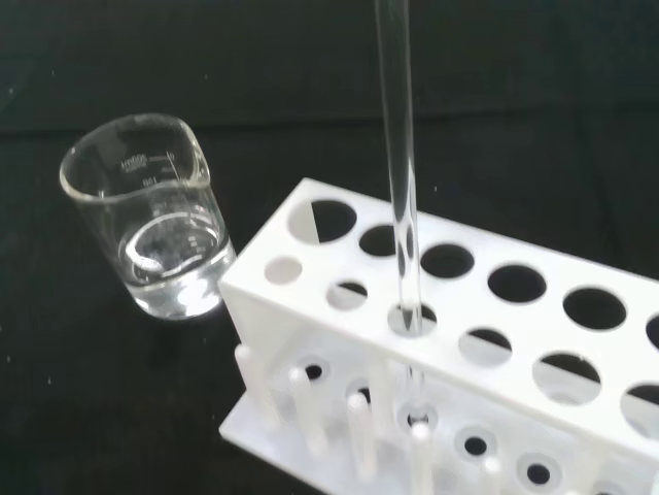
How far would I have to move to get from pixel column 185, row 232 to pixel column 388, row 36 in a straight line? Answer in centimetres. I get 19.8 cm.
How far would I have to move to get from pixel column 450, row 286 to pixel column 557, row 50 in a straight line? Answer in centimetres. I get 33.3 cm.
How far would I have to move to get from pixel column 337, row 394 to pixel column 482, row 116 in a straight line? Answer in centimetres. I get 24.3 cm.
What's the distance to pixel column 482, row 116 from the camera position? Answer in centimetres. 45.4 cm.
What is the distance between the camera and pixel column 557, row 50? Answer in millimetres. Roughly 498 mm from the viewpoint.
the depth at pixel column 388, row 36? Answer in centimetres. Its depth is about 16.1 cm.
